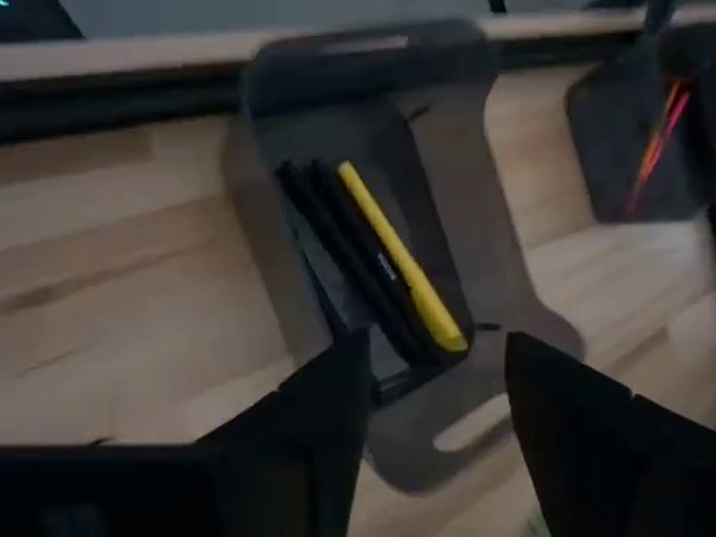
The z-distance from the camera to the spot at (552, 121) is 378 mm.
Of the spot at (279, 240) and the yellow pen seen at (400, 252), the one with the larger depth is the yellow pen seen at (400, 252).
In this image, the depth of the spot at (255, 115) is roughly 262 mm.
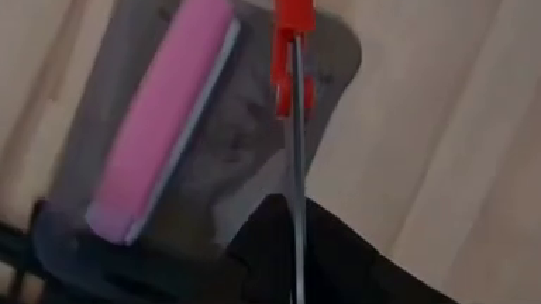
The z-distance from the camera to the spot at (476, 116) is 338 mm.
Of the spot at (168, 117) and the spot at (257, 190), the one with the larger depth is the spot at (257, 190).
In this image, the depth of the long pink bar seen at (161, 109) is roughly 259 mm.
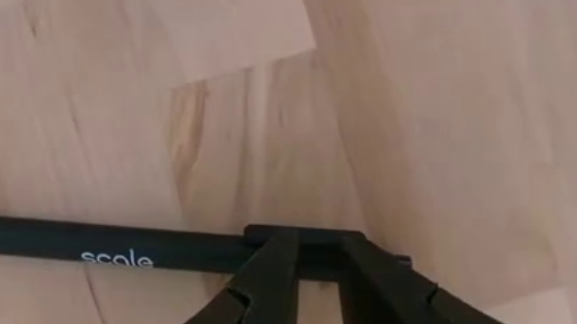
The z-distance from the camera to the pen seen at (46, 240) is 103 mm.
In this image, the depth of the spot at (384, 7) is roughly 114 mm.
